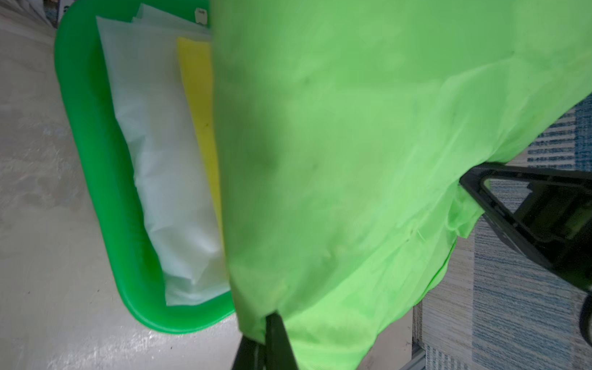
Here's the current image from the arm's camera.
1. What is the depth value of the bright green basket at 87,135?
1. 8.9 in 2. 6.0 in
2.
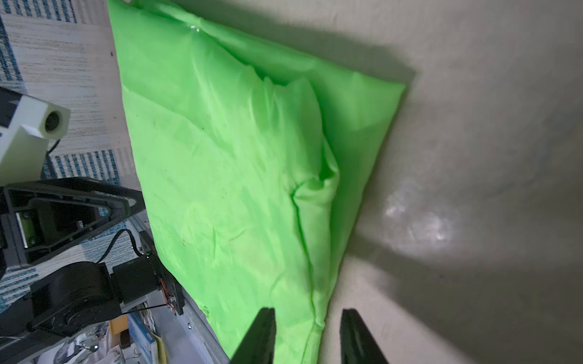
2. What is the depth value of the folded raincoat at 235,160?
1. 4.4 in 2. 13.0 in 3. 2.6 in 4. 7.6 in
1.
